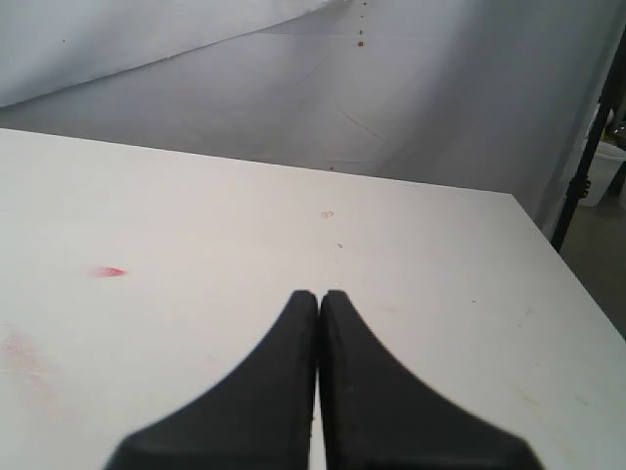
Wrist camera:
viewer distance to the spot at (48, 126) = 97 centimeters
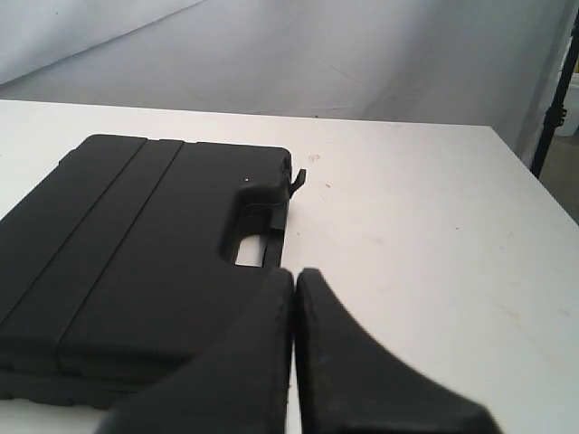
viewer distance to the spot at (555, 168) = 215 centimeters
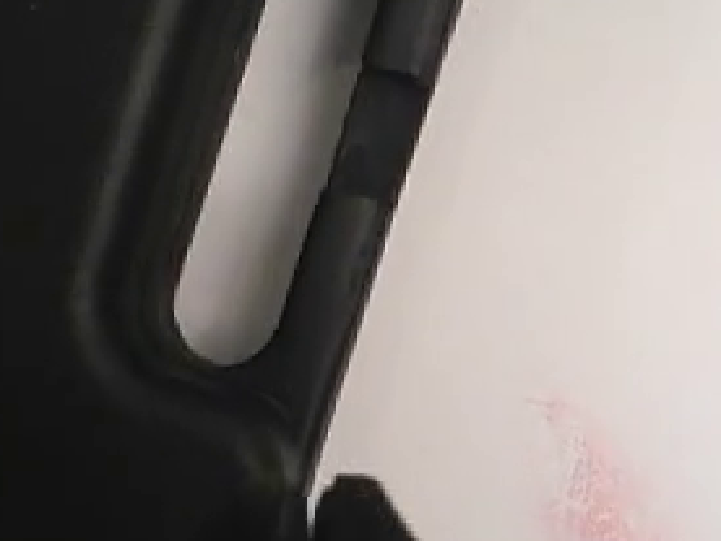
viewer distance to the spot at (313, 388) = 23 centimeters
